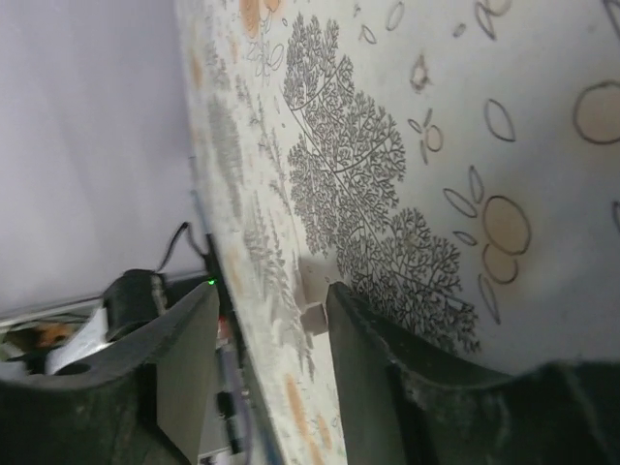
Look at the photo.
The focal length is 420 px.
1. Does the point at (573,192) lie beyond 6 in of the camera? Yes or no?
No
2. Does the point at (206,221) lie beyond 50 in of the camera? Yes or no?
No
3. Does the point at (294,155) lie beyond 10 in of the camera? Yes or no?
No
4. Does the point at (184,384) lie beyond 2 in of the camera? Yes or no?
Yes
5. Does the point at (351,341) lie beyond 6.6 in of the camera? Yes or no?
No
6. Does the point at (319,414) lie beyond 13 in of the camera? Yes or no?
No
